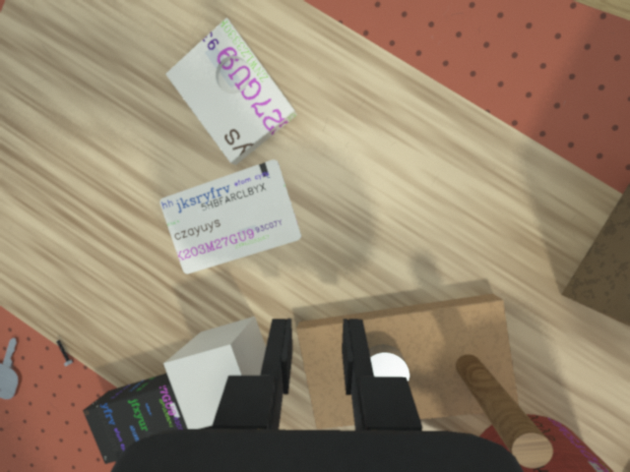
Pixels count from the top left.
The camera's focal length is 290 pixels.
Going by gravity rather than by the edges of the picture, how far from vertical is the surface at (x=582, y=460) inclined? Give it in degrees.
1
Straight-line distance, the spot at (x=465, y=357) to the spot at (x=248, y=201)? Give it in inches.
6.4
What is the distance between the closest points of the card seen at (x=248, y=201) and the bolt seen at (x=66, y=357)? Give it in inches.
4.4
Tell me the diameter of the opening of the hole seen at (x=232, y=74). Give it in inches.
0.9
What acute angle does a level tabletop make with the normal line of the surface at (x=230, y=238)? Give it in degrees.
90
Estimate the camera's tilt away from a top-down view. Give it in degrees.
9
